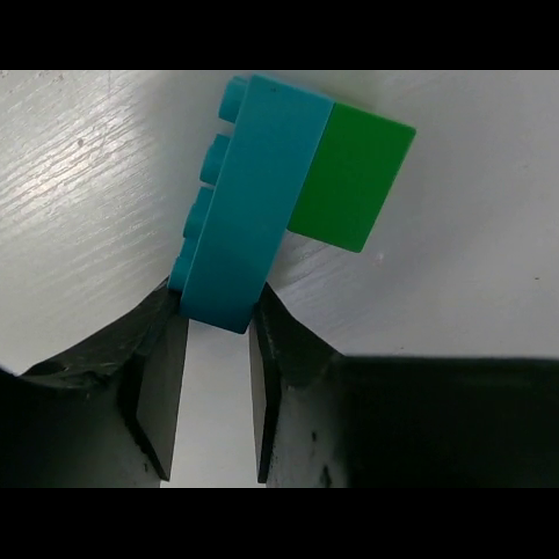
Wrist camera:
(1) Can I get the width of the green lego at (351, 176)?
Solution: 0.021 m.
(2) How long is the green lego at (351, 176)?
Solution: 0.033 m.
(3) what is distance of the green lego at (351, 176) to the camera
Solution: 0.111 m.
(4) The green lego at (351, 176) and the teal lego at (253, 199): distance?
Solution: 0.025 m.
